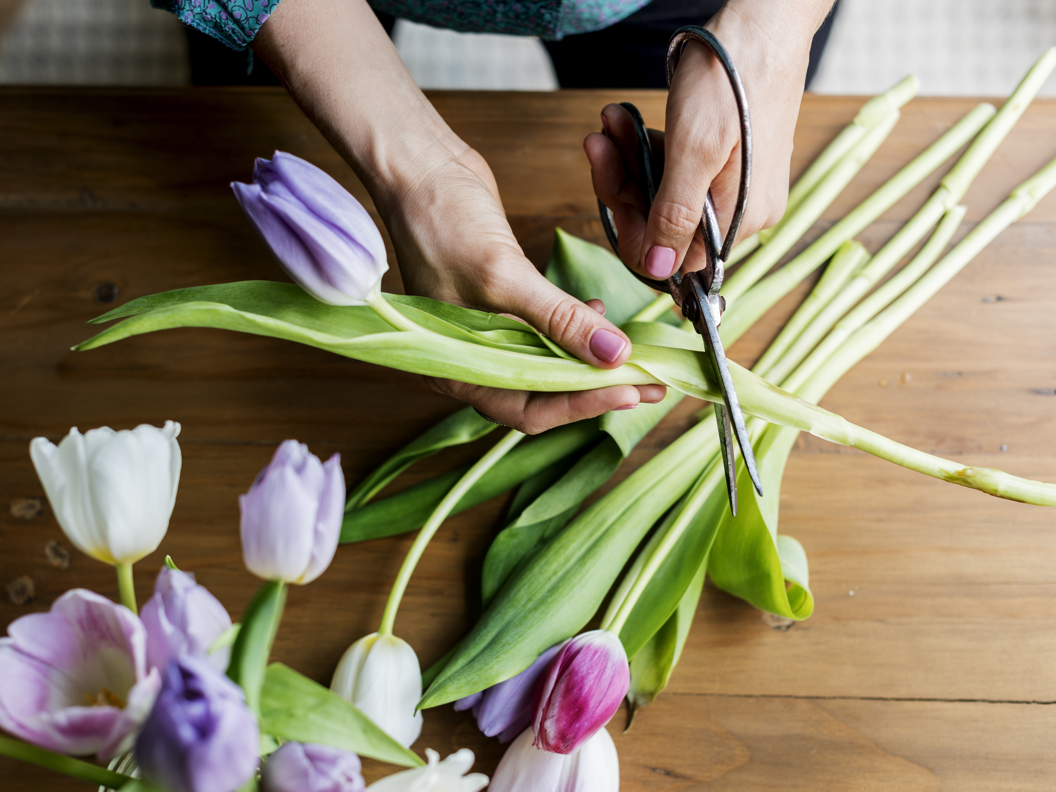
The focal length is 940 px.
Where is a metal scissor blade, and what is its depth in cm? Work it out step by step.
Location: (726, 389)
Edges: (693, 276), (758, 494)
Size in the image = sqrt((758 - 693)^2 + (494 - 276)^2) = 227 px
Physical size ≈ 9.0 cm
Depth = focal length * physical size / size in the image = 940 * 9.0 / 227 = 37.3 cm
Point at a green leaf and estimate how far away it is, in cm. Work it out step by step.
Location: (570, 574)
Edges: (422, 707), (713, 428)
Size in the image = sqrt((713 - 422)^2 + (707 - 428)^2) = 403 px
Physical size ≈ 17.3 cm
Depth = focal length * physical size / size in the image = 940 * 17.3 / 403 = 40.4 cm
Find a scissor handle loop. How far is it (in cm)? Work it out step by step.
Location: (740, 107)
Edges: (694, 25), (730, 253)
Size in the image = sqrt((730 - 694)^2 + (253 - 25)^2) = 231 px
Physical size ≈ 8.8 cm
Depth = focal length * physical size / size in the image = 940 * 8.8 / 231 = 35.8 cm
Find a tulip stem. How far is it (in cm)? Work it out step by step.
Location: (438, 521)
Edges: (378, 631), (511, 430)
Size in the image = sqrt((511 - 378)^2 + (631 - 430)^2) = 241 px
Physical size ≈ 10.7 cm
Depth = focal length * physical size / size in the image = 940 * 10.7 / 241 = 41.7 cm
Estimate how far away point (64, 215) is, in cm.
52.1
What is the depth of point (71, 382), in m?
0.487
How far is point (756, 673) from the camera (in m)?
0.432
